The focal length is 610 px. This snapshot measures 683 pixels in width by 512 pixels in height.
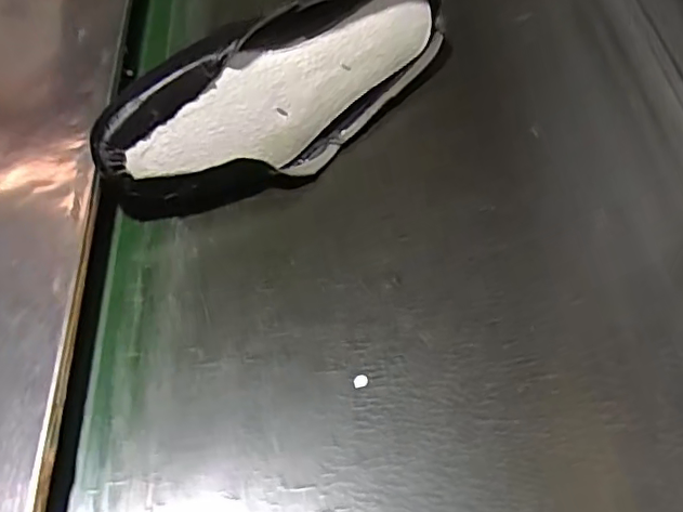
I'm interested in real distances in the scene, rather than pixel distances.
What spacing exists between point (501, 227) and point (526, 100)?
11.6 cm

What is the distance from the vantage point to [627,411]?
13.76 inches

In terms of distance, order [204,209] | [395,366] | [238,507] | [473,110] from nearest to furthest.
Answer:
[238,507] < [395,366] < [204,209] < [473,110]

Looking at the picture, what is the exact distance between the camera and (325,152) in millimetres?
474

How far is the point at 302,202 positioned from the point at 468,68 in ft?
0.655

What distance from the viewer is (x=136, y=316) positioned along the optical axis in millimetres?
380

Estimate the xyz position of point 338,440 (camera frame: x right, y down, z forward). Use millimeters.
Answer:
(-2, 105, 344)

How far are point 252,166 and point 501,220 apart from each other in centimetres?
17.9

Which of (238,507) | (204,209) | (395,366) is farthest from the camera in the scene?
(204,209)

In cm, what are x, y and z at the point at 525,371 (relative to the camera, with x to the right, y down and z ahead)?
(10.8, 6.9, 36.5)

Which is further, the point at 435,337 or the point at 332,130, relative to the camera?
the point at 332,130

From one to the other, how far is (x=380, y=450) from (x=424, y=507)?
3.7 centimetres

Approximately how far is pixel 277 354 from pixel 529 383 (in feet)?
0.495

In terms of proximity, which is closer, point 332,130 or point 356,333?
point 356,333

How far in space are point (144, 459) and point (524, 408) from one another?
216 millimetres

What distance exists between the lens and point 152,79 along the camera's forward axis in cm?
38.4

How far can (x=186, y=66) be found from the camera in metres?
0.391

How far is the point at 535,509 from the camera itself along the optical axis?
1.046 ft

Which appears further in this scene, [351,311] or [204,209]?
[204,209]

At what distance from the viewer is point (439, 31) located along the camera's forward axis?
521 millimetres

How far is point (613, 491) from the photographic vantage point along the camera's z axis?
1.064 feet

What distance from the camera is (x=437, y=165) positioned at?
0.477 metres

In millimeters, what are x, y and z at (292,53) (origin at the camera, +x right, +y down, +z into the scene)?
(-35, -142, 435)
